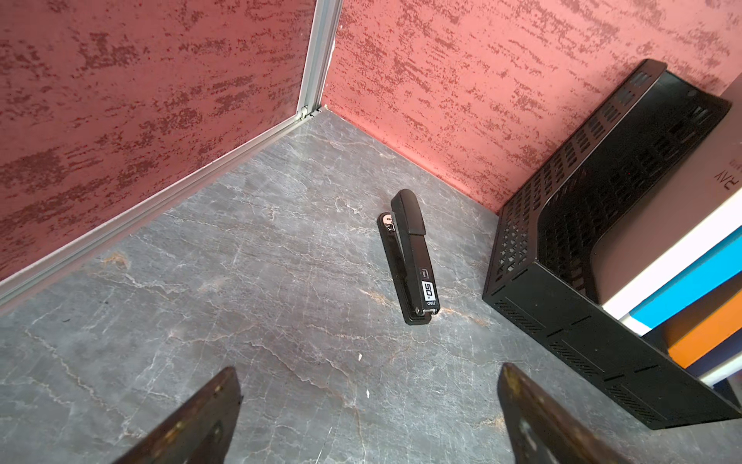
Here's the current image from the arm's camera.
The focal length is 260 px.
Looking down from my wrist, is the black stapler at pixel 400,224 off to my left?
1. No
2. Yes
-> 1
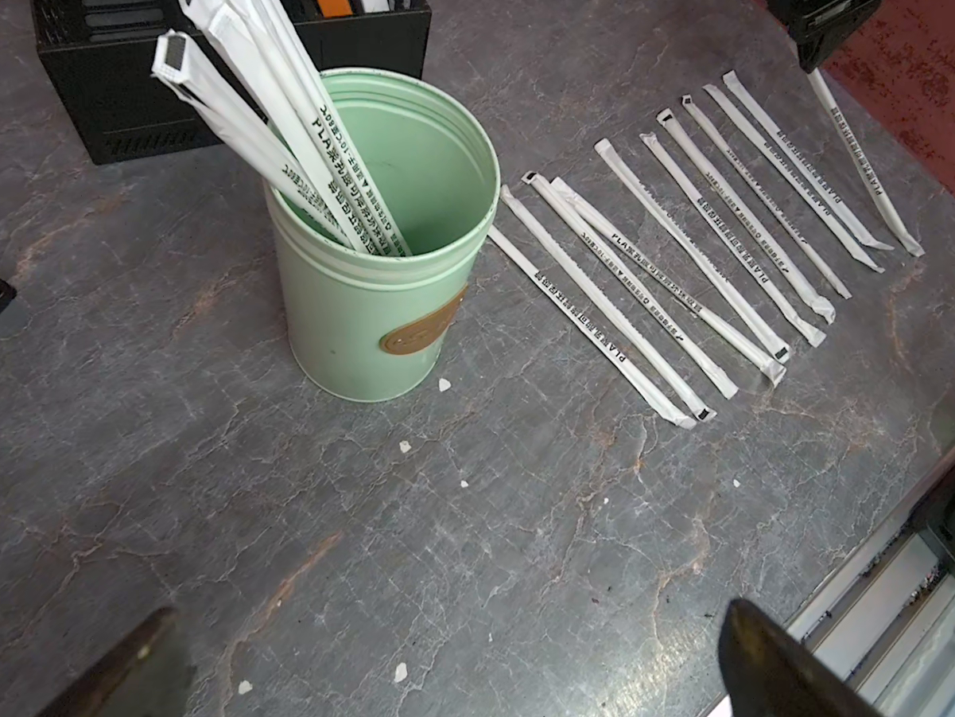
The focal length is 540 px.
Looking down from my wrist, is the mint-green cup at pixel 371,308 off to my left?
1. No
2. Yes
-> 2
